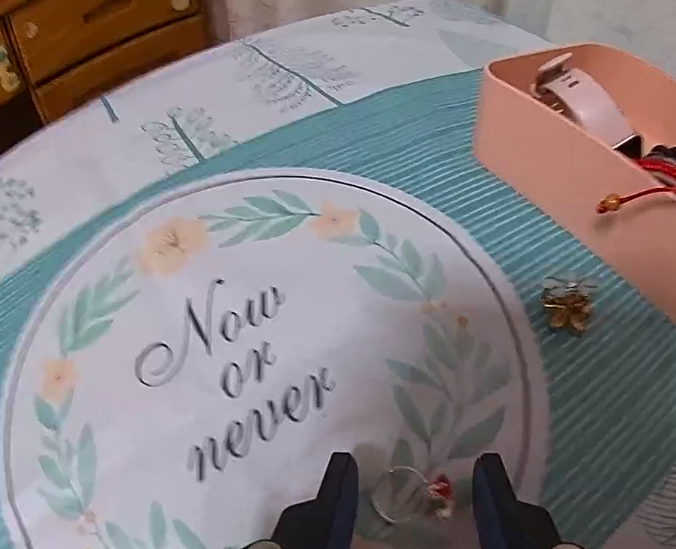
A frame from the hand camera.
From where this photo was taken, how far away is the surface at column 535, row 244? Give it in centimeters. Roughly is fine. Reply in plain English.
The distance between the lens and the surface at column 535, row 244 is 17 centimeters.

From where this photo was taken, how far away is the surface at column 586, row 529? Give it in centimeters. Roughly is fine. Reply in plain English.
The distance between the lens and the surface at column 586, row 529 is 10 centimeters.

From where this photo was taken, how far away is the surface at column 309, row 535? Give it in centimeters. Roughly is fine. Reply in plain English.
The distance between the lens and the surface at column 309, row 535 is 8 centimeters.

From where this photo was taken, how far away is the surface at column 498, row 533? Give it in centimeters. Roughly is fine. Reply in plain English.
The distance between the lens and the surface at column 498, row 533 is 8 centimeters.

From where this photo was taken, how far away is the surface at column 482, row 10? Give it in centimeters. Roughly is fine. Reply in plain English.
The distance between the lens and the surface at column 482, row 10 is 39 centimeters.

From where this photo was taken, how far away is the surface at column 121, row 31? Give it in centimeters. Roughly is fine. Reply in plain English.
The distance between the lens and the surface at column 121, row 31 is 66 centimeters.

